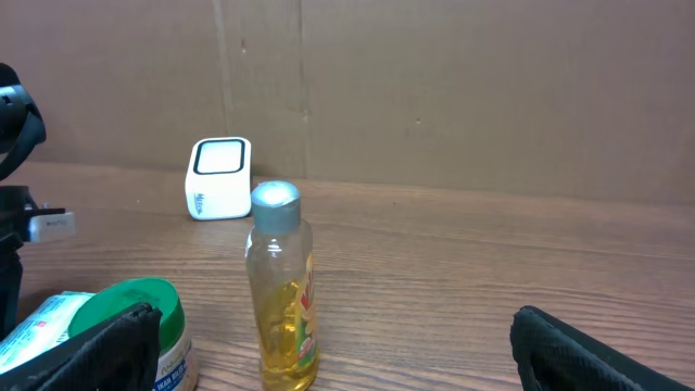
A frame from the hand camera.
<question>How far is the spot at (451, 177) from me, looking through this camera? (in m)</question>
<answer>0.61</answer>
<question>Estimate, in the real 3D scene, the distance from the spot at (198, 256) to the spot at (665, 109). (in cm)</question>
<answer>69</answer>
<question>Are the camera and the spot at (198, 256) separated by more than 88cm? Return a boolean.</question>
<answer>False</answer>
